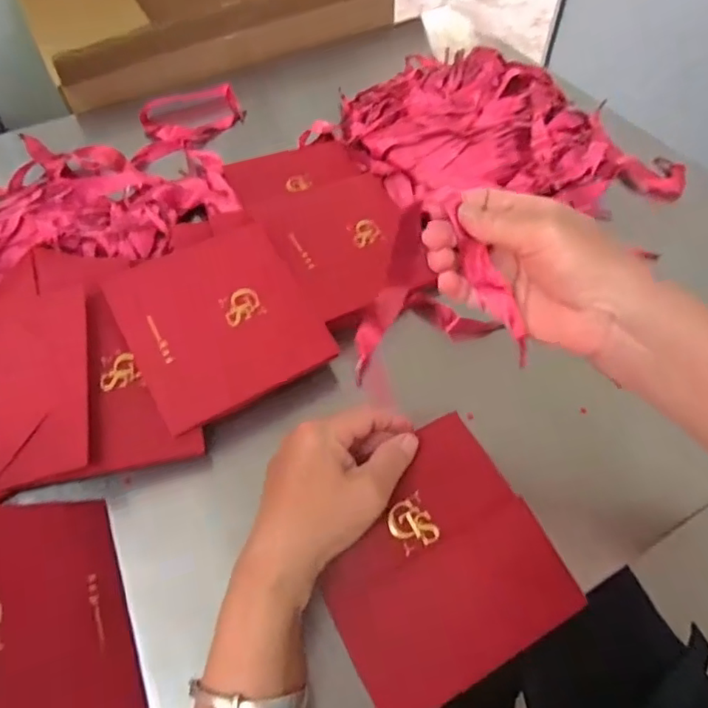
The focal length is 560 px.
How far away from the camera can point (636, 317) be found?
0.286 m

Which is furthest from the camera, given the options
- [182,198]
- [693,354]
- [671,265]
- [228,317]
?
[671,265]

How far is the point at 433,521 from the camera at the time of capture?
375 millimetres

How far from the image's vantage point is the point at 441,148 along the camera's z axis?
550 mm

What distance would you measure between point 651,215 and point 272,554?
56.3 cm

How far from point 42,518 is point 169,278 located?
0.616 feet

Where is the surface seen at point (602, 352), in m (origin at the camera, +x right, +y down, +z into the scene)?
(0.133, -0.002, 0.307)

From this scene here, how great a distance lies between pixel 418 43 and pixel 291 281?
32.24 inches

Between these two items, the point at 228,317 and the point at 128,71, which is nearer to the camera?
the point at 228,317

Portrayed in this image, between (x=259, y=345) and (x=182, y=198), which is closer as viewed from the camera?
(x=259, y=345)

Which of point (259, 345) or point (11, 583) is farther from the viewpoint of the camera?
point (259, 345)

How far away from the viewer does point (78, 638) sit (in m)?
0.328

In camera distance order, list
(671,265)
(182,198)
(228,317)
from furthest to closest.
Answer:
(671,265) → (182,198) → (228,317)

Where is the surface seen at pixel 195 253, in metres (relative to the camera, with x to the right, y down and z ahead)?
(-0.132, -0.085, 0.452)

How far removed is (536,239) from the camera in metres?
0.297

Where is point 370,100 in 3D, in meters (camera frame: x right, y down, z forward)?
(0.019, -0.294, 0.618)

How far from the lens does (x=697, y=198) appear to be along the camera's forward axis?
0.597m

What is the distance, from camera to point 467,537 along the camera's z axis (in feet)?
1.215

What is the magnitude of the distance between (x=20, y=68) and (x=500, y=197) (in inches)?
49.84

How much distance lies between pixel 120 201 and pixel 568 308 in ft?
1.434

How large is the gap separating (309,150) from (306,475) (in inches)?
15.72

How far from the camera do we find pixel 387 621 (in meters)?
0.357

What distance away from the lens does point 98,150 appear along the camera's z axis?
1.972ft
